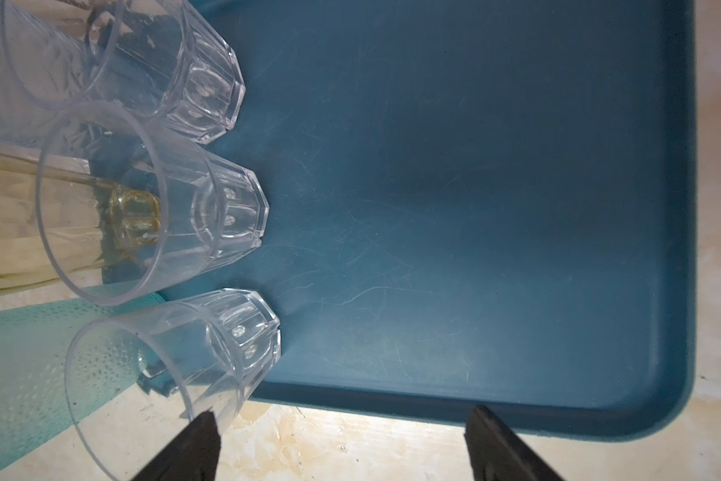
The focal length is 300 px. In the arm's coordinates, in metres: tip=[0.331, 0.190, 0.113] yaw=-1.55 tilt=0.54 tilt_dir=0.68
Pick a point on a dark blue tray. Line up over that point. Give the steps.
Dark blue tray: pixel (465, 143)
Going straight down, the gripper lands at: (400, 337)
Offset right in the image: about 0.035 m
Offset up in the image: about 0.107 m
Image right, in the arm's axes = (cos(yaw), sin(yaw)) = (cos(-1.55), sin(-1.55)) = (0.021, -1.000)
Image up, in the arm's axes = (-sin(yaw), cos(yaw)) = (1.000, 0.021)
Move = offset right * image right + offset up * image up = 0.035 * (0.021, -1.000) + 0.107 * (1.000, 0.021) = (0.108, -0.033) m
New position = tip + move = (0.331, 0.190) + (0.108, -0.033) = (0.439, 0.157) m
Distance to move = sqrt(0.108^2 + (-0.033)^2) = 0.113 m
Lined up already (within 0.02 m)? 0.113 >= 0.02, so no
